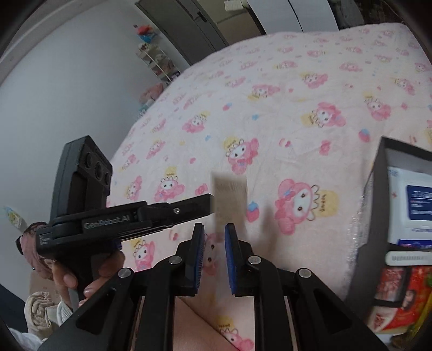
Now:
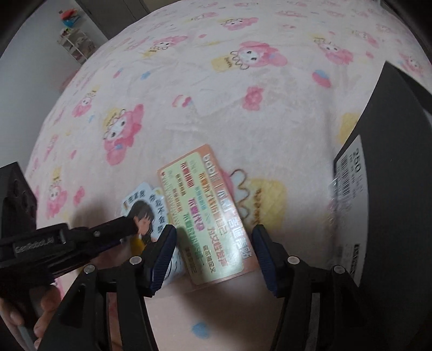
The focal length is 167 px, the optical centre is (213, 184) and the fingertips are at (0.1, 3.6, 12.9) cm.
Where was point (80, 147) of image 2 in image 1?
[200, 157]
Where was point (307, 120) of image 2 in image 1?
[352, 163]
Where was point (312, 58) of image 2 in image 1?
[361, 119]
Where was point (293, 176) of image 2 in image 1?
[341, 191]
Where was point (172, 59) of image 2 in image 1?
[274, 108]
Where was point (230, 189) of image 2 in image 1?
[310, 194]
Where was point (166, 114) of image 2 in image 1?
[275, 149]
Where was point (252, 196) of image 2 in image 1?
[320, 198]
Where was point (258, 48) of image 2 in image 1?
[329, 109]
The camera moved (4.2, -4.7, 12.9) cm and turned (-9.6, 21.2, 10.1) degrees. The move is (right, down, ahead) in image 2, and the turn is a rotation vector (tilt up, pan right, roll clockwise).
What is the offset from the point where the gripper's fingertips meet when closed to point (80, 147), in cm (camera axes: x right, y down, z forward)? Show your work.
Same point in image 1: (200, 157)
Lens distortion: too large to triangulate
Depth by eye ≈ 21.4 cm
Right of the camera ≈ -23.1 cm
Down from the camera ≈ -6.4 cm
Offset = (right, down, depth) − fingertips = (-23.1, -6.4, 21.4) − (0.1, 3.6, 12.9) = (-23.2, -10.0, 8.5) cm
Would the fingertips close on that exact spot? no
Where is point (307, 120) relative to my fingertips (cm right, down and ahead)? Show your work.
Same point in image 1: (352, 163)
Lens distortion: too large to triangulate
Depth by eye ≈ 12.5 cm
Right of the camera ≈ 8.4 cm
Down from the camera ≈ -5.8 cm
Offset = (right, down, depth) − fingertips = (8.4, -5.8, 12.5) − (0.1, 3.6, 12.9) = (8.3, -9.4, -0.4) cm
Would the fingertips close on that exact spot? no
